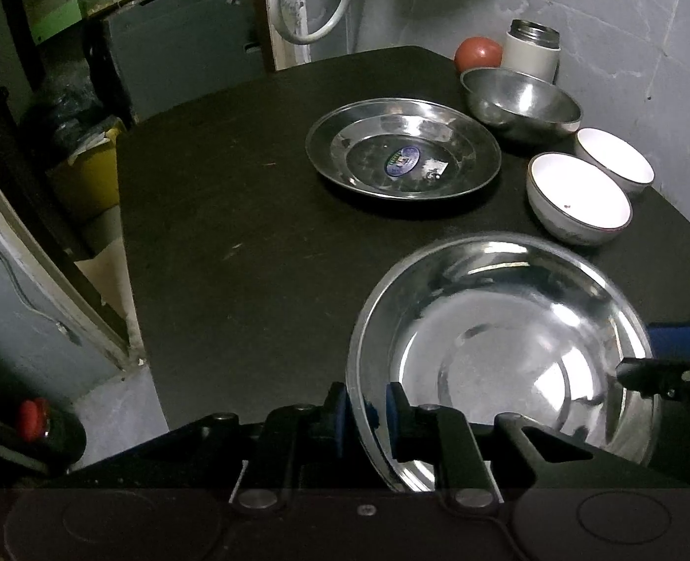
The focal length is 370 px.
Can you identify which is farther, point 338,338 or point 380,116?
point 380,116

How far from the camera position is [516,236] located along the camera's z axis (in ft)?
0.61

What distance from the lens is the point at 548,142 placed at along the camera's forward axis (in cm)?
27.8

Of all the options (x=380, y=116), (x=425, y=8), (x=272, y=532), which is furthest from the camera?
(x=425, y=8)

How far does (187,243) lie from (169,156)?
14.5 centimetres

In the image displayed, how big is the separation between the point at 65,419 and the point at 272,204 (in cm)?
105.3

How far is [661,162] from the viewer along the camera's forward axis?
0.27m

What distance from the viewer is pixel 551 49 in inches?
11.61

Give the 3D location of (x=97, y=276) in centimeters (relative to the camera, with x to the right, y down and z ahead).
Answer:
(-99.3, -3.0, 123.0)

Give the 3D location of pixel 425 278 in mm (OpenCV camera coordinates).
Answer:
(41, -1, 183)

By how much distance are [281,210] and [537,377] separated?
206 millimetres

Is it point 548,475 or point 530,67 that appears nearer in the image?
point 548,475

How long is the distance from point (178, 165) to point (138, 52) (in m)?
0.77

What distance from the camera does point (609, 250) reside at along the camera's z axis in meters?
0.23

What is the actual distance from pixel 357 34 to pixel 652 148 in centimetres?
60.4

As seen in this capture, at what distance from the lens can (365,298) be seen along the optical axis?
21.7 cm

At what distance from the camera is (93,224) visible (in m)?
1.42

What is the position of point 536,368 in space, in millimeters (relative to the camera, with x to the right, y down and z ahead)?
(104, 47, 177)

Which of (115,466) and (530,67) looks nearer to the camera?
(115,466)

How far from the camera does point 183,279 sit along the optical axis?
0.769ft

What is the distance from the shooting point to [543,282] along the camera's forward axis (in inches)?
7.28

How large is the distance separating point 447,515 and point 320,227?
8.72 inches

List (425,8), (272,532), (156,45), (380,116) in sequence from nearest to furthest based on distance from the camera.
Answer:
(272,532), (380,116), (425,8), (156,45)
